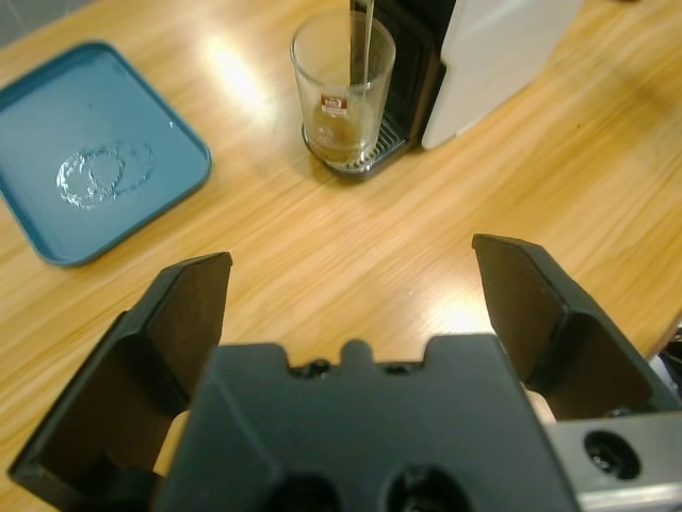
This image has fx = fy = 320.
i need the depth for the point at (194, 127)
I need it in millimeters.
about 318 millimeters
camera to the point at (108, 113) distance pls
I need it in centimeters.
about 31.4 centimeters
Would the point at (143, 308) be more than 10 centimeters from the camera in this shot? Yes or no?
no
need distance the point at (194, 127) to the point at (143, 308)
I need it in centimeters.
about 30.5 centimeters
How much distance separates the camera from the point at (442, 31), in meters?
about 0.198 meters
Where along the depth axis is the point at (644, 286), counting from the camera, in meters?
about 0.291 meters
